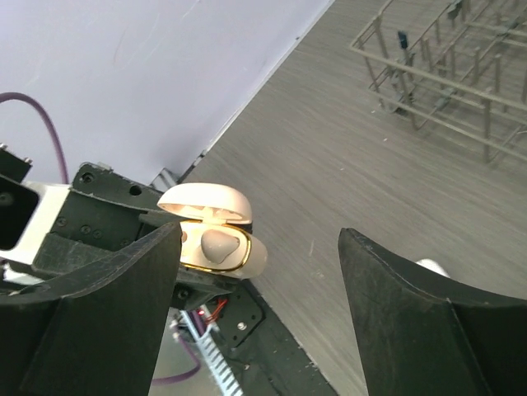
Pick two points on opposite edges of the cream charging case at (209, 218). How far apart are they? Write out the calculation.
Actual size: about 4.8 cm
Edges: (195, 183), (233, 276)
Size in pixels = sqrt((233 - 195)^2 + (276 - 183)^2) = 100 px
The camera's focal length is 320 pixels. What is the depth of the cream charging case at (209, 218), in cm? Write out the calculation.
Distance = focal length * actual size / size in pixels = 320 * 4.8 / 100 = 15.4 cm
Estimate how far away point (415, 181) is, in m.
0.413
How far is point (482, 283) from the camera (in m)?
0.336
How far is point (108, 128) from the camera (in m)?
0.595
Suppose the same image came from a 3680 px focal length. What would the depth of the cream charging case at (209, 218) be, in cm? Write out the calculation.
Distance = focal length * actual size / size in pixels = 3680 * 4.8 / 100 = 176.6 cm
